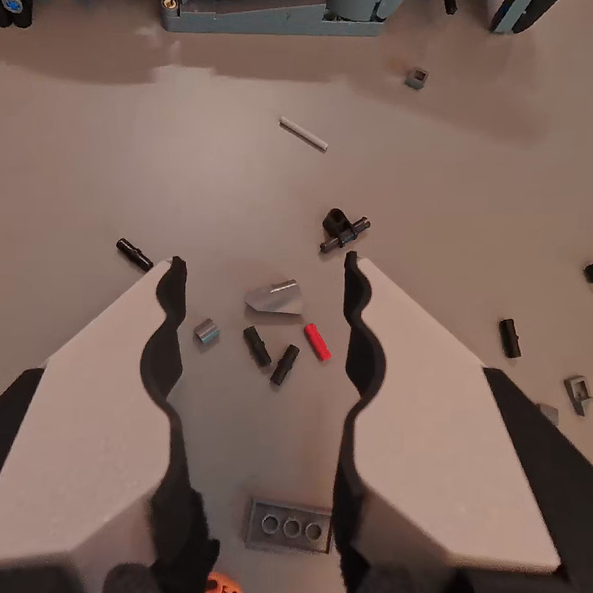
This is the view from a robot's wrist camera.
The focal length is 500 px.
Question: Quick one: depth of the spot at (437, 59)? I need it in cm. Leave out the unit.
Answer: 25.0

Question: Estimate the distance between the camera and the spot at (139, 197). I need it in cm. Leave out the unit.
Answer: 20.4

Question: Looking at this photo, is the spot at (566, 138) or the spot at (314, 575) farther from where the picture was taken?
Answer: spot at (566, 138)

